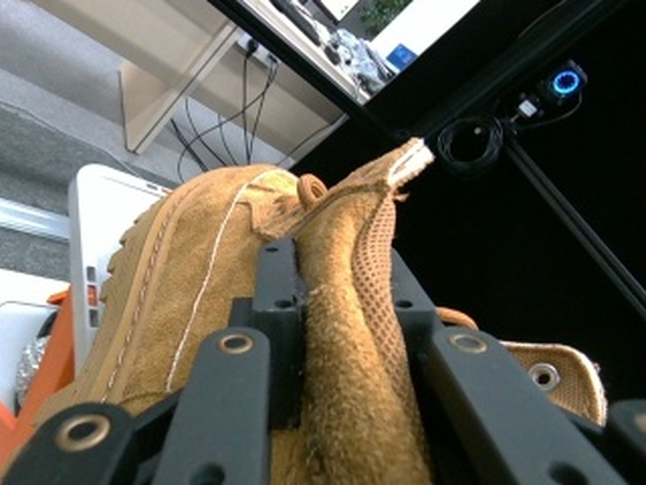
pixel (1,118) distance from viewpoint: 1223 millimetres.
straight-line distance pixel (511,150) to pixel (477,190): 127 millimetres.
depth reading for pixel (348,465): 65 millimetres.
depth reading for pixel (511,150): 1142 millimetres.
depth of pixel (477,190): 1192 millimetres.
pixel (535,435) / pixel (1,118) distance: 1579 millimetres.
depth diff pixel (336,120) - pixel (630,197): 711 millimetres.
